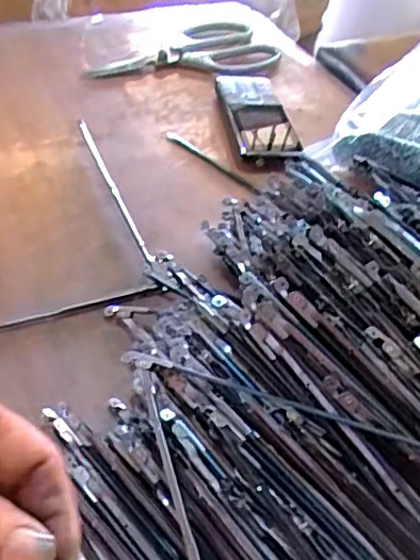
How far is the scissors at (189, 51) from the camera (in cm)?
59.6
